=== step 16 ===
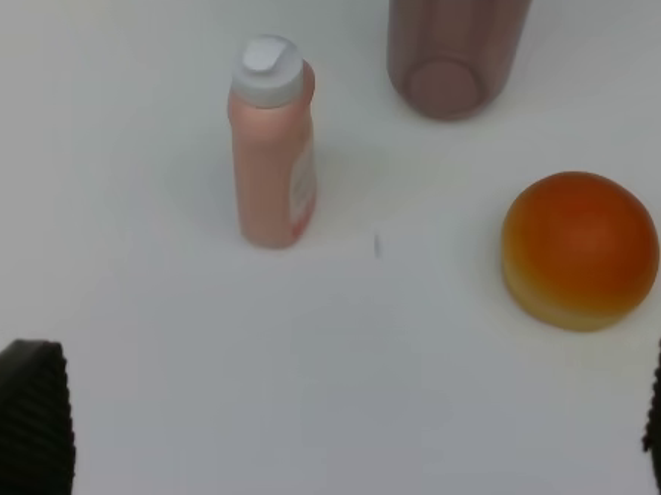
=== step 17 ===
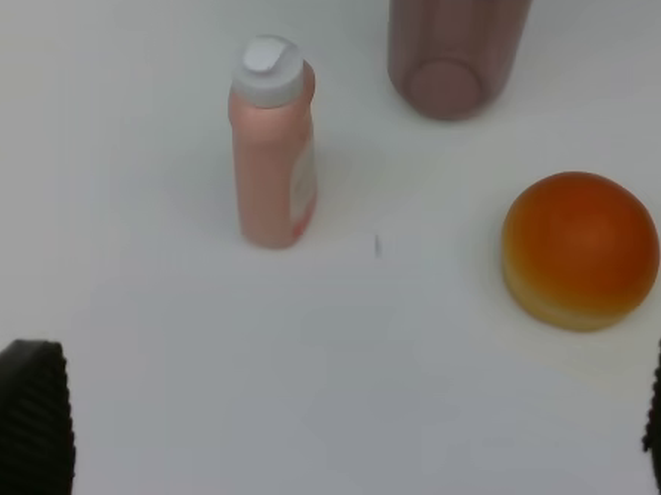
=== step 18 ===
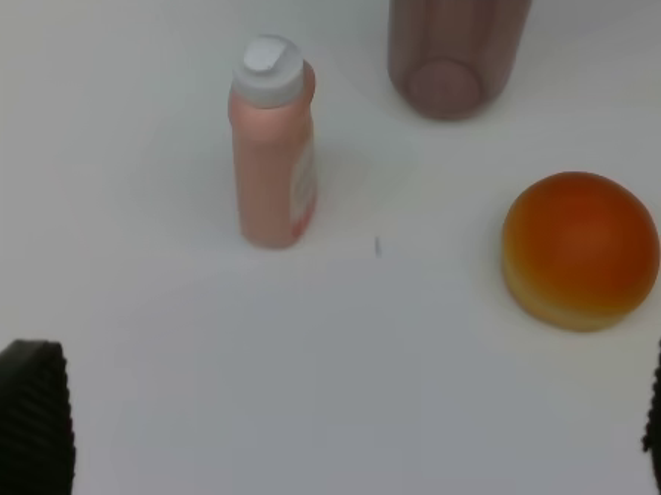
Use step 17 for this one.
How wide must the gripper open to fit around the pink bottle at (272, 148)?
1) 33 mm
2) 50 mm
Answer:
1
